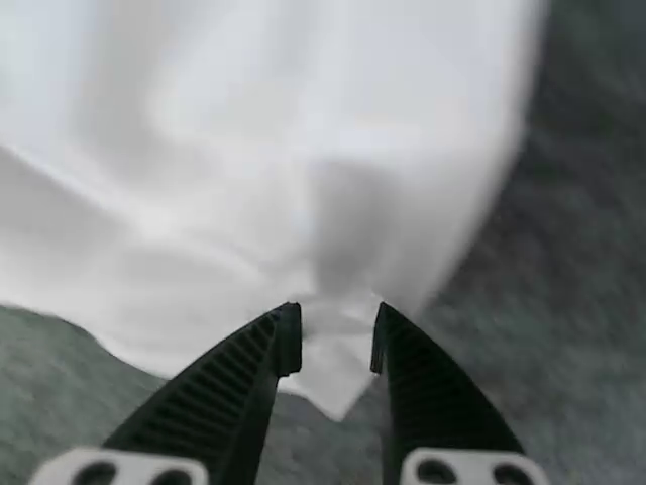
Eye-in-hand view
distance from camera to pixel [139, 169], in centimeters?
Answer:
It's 11.7 centimeters away.
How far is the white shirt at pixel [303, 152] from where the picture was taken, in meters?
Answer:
Roughly 0.110 meters from the viewpoint.
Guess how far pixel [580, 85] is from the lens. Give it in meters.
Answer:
It's 0.095 meters away.
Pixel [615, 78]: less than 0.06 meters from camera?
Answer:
no
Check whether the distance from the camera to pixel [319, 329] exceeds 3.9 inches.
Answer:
yes
